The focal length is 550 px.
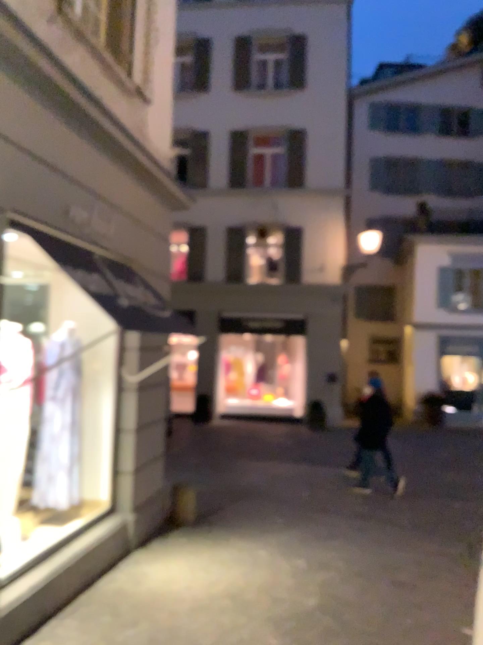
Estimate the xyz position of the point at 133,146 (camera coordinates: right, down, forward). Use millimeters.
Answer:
(-970, -1530, 4953)

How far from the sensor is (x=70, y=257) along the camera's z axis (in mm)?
3779

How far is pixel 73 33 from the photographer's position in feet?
13.6

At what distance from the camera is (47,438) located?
4.82 meters

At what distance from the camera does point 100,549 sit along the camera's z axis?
15.4 ft

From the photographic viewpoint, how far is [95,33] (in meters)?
4.52

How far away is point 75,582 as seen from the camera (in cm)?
418

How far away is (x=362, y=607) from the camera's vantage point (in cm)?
423

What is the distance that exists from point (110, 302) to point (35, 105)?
52.8 inches

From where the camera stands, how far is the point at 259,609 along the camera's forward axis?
411cm

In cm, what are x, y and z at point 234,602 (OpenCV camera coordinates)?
(-5, 220, 422)

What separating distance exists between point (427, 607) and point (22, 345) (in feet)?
12.4

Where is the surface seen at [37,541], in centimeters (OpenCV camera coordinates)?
(-157, 175, 424)

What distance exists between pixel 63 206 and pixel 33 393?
5.56ft

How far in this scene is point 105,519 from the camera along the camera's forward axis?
4949mm
